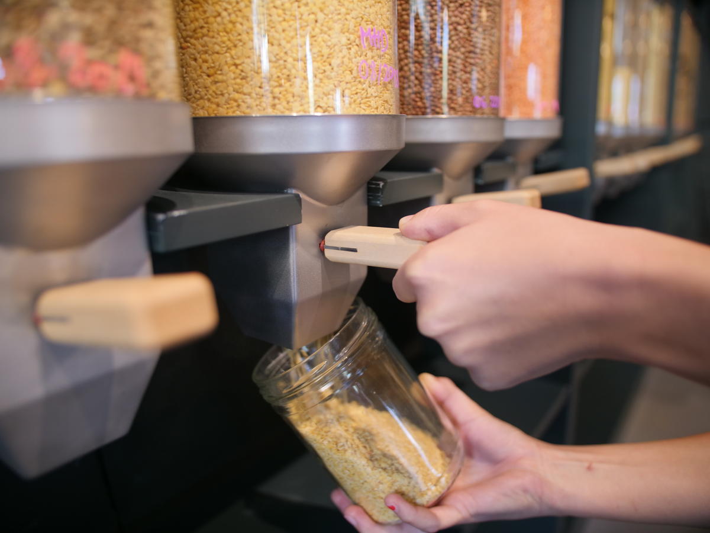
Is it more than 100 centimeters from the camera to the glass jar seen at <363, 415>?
no
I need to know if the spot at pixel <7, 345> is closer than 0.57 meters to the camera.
yes
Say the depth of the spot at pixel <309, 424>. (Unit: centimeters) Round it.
From the viewpoint of this photo, the spot at pixel <309, 424> is 53 centimeters away.
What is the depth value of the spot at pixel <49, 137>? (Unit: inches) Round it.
In this image, the depth of the spot at pixel <49, 137> is roughly 13 inches.
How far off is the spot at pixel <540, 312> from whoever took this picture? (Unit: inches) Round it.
The z-distance from the camera to the spot at pixel <540, 312> is 17 inches.
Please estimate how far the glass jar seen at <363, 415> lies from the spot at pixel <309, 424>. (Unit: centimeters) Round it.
Between the glass jar seen at <363, 415> and the spot at pixel <309, 424>, the distance is 4 centimeters.
